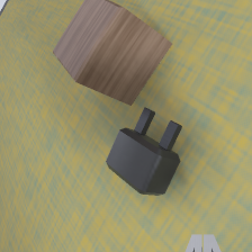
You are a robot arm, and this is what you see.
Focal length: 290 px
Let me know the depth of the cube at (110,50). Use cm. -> 16.4 centimetres.
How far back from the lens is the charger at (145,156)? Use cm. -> 14.8 centimetres.
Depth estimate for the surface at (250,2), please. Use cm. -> 15.0 centimetres.
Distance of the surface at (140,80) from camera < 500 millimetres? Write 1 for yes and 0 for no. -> 1
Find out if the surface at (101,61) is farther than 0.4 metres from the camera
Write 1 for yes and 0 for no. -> 0
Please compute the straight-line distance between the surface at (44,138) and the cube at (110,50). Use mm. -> 142 millimetres.
